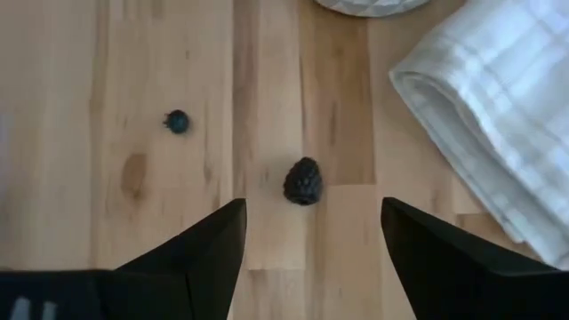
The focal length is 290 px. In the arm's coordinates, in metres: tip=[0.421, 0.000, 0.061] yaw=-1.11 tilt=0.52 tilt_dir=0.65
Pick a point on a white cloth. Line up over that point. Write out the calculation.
White cloth: at (498, 106)
Going straight down, the gripper lands at: (319, 207)
Gap right in the picture: about 0.093 m
Gap up in the picture: about 0.052 m
Picture right, in the arm's axes = (cos(yaw), sin(yaw)) = (cos(-1.11), sin(-1.11)) = (0.445, -0.896)
Picture up, in the arm's axes = (-sin(yaw), cos(yaw)) = (0.896, 0.445)
Move = gap right * picture right + gap up * picture up = 0.093 * (0.445, -0.896) + 0.052 * (0.896, 0.445) = (0.088, -0.060) m
Goal = tip + move = (0.421, 0.000) + (0.088, -0.060) = (0.509, -0.060) m
Length of the move = sqrt(0.088^2 + (-0.060)^2) = 0.107 m
Lined up to begin with (within 0.02 m)? 0.107 >= 0.02, so no
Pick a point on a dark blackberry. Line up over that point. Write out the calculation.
Dark blackberry: at (303, 181)
Going straight down, the gripper lands at: (319, 207)
Gap right in the picture: about -0.009 m
Gap up in the picture: about 0.014 m
Picture right, in the arm's axes = (cos(yaw), sin(yaw)) = (cos(-1.11), sin(-1.11)) = (0.445, -0.896)
Picture up, in the arm's axes = (-sin(yaw), cos(yaw)) = (0.896, 0.445)
Move = gap right * picture right + gap up * picture up = -0.009 * (0.445, -0.896) + 0.014 * (0.896, 0.445) = (0.009, 0.014) m
Goal = tip + move = (0.421, 0.000) + (0.009, 0.014) = (0.430, 0.014) m
Length of the move = sqrt(0.009^2 + 0.014^2) = 0.017 m
Lined up to begin with (within 0.02 m)? 0.017 < 0.02, so yes
